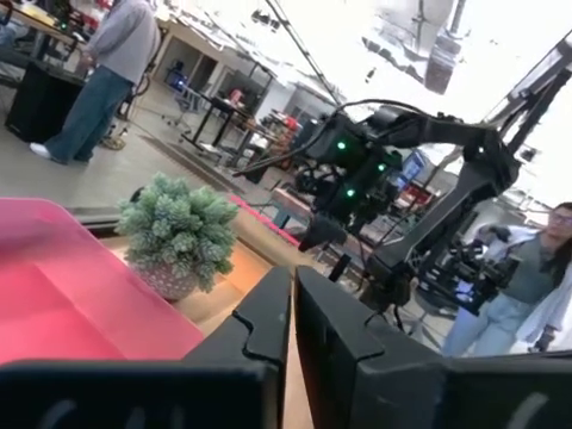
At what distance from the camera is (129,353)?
0.352 meters

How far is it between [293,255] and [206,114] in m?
4.869

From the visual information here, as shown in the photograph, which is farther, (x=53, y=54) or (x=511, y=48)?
(x=511, y=48)

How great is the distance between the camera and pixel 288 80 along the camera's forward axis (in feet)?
16.736

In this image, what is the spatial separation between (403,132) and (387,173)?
0.237 ft

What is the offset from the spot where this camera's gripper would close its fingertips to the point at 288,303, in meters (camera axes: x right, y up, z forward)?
(-0.003, 0.001, -0.028)

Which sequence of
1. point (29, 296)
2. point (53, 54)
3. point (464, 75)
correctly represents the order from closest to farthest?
1. point (29, 296)
2. point (53, 54)
3. point (464, 75)

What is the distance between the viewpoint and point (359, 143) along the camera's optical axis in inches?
22.95

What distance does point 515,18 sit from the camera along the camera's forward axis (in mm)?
3531

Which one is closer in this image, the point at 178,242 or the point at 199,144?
the point at 178,242

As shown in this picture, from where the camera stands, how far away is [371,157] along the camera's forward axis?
60.5cm

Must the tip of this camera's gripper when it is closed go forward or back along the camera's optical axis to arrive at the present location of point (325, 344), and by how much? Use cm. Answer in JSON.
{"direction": "back", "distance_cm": 3.4}

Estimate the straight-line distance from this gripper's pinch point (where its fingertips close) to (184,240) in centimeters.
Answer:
32.0

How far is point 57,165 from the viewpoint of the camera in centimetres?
297.5

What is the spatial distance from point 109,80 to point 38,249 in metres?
2.752

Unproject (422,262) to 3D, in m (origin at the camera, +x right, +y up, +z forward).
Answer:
(0.253, -0.090, 0.735)

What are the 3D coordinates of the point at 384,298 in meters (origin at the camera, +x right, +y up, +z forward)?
(0.181, -0.156, 0.729)

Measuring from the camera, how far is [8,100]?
3619 mm

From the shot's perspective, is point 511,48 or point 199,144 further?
point 199,144

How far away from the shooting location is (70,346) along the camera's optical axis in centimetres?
32.4

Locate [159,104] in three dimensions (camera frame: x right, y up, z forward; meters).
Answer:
(-1.785, 1.546, 5.321)

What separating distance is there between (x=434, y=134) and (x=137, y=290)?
0.499 metres

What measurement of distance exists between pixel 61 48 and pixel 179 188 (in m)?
4.017

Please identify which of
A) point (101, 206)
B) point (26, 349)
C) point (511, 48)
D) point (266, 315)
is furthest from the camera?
point (511, 48)

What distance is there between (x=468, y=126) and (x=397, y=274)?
0.277 m

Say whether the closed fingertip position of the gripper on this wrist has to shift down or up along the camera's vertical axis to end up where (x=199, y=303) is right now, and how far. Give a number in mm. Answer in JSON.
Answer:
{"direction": "down", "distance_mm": 100}

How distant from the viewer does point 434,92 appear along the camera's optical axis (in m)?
4.820
